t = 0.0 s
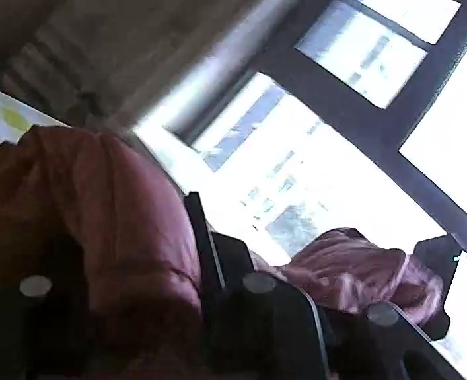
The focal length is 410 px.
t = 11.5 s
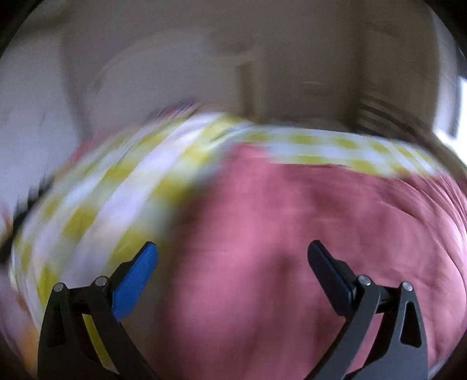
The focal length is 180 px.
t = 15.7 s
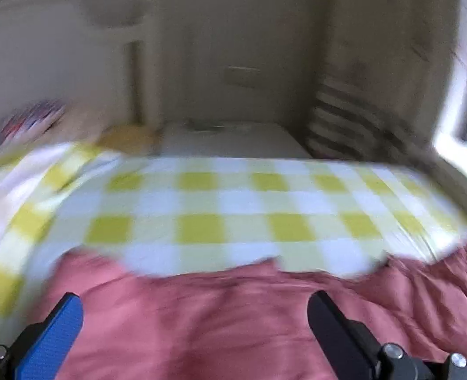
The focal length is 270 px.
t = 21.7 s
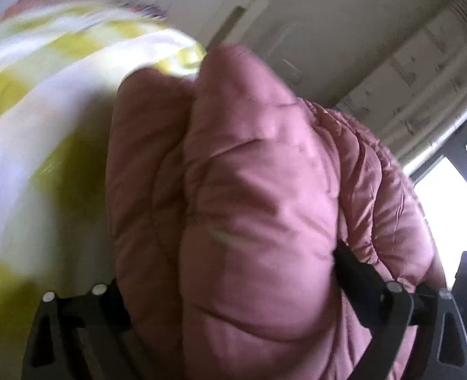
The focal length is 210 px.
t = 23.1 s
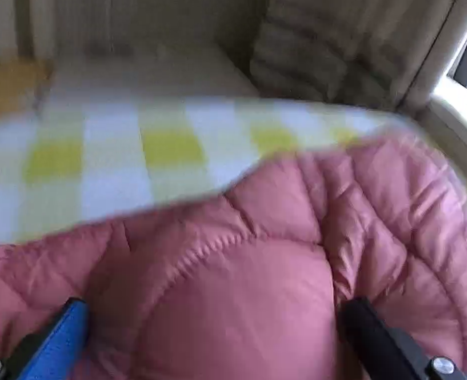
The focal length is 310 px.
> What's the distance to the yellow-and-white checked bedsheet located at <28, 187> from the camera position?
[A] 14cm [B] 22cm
[B] 22cm
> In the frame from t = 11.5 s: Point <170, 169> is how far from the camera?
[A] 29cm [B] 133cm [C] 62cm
[A] 29cm
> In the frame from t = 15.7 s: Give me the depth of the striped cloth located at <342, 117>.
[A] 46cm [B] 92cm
[B] 92cm
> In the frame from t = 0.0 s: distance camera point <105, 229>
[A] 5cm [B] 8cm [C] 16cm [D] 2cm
[B] 8cm
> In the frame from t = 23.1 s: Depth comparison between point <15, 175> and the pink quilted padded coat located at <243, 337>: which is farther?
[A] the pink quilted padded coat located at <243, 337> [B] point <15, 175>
[B] point <15, 175>
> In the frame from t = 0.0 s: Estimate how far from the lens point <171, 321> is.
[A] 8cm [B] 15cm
[A] 8cm
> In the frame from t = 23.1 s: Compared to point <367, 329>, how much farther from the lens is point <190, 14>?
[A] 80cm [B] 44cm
[A] 80cm
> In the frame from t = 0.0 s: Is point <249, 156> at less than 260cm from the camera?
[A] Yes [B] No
[A] Yes
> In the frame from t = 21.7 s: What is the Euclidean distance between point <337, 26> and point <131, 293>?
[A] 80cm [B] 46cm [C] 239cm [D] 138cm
[D] 138cm
